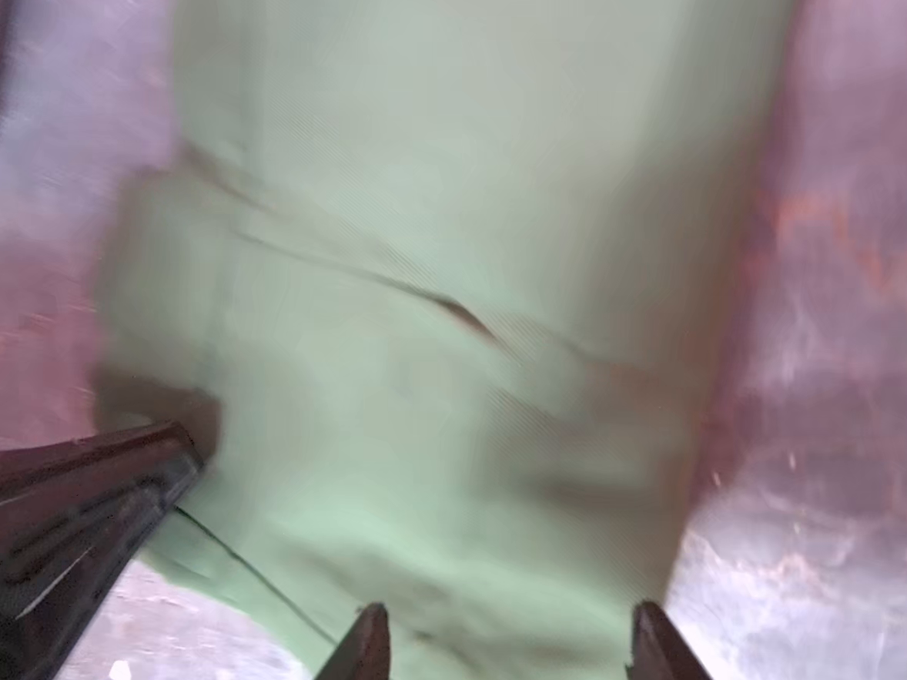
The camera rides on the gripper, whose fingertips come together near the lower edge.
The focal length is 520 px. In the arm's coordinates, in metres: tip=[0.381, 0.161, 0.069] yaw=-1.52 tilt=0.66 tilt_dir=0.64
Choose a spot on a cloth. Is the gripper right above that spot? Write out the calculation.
Cloth: at (426, 254)
Going straight down, the gripper lands at: (567, 572)
Error right in the image ≈ -0.036 m
Error up in the image ≈ 0.077 m
Image right, in the arm's axes = (cos(yaw), sin(yaw)) = (cos(-1.52), sin(-1.52)) = (0.051, -0.999)
Image up, in the arm's axes = (-sin(yaw), cos(yaw)) = (0.999, 0.051)
Move = error right × image right + error up × image up = -0.036 × (0.051, -0.999) + 0.077 × (0.999, 0.051) = (0.075, 0.040) m
Goal = tip + move = (0.381, 0.161) + (0.075, 0.040) = (0.456, 0.201) m
Distance to move = √(0.075² + 0.040²) = 0.085 m
Lined up (within 0.02 m)? 0.085 ≥ 0.02, so no
